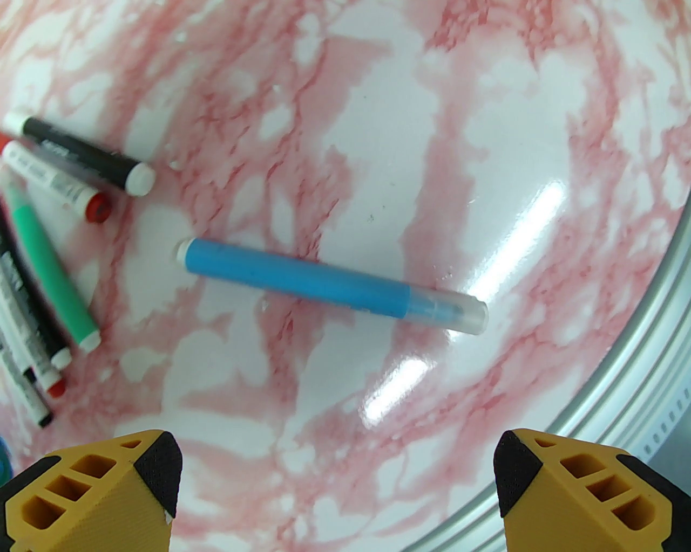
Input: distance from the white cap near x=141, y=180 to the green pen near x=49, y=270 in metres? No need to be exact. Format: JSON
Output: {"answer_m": 0.08}
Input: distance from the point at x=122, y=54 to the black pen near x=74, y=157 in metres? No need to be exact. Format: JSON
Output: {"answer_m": 0.06}
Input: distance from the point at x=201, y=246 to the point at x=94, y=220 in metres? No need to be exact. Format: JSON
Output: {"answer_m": 0.06}
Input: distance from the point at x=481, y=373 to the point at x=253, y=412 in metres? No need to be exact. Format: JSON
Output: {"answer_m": 0.11}
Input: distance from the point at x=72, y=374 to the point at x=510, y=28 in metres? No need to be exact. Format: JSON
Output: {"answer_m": 0.31}
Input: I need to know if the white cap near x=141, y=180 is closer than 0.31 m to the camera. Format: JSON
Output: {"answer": true}
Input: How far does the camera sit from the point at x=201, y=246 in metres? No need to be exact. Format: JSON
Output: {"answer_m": 0.14}
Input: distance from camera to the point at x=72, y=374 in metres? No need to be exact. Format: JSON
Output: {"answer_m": 0.17}
